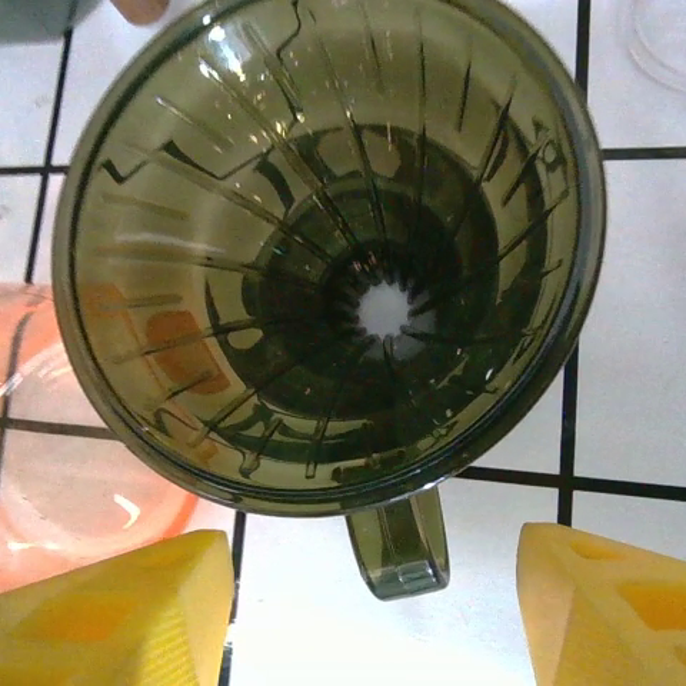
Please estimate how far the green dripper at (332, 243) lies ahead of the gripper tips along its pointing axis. 88 mm
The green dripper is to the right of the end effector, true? nope
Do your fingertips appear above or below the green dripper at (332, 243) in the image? below
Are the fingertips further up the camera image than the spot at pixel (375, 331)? nope
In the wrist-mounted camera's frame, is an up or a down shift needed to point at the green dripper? up
